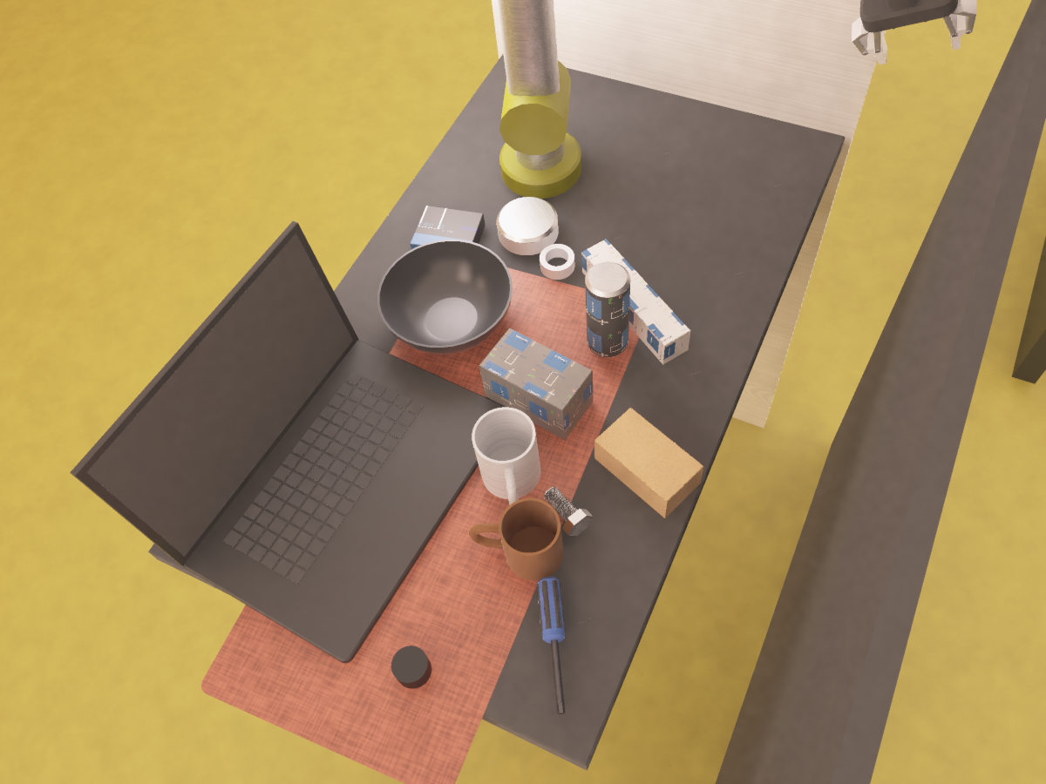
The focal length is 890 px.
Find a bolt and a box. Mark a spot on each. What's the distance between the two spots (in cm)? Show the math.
Bolt: pixel (568, 512), depth ~ 101.4 cm
Box: pixel (648, 462), depth ~ 101.3 cm
Gap in the image plane ~ 10.7 cm
Depth gap = 101.4 - 101.3 = 0.1 cm
Straight-line distance = sqrt(gap in the image plane**2 + depth gap**2) = sqrt(10.7**2 + 0.1**2) = 10.7 cm
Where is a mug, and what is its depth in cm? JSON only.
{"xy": [506, 443], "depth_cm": 107.8}
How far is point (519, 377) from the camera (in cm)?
105.4
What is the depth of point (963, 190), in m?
1.043
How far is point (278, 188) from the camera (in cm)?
259.0
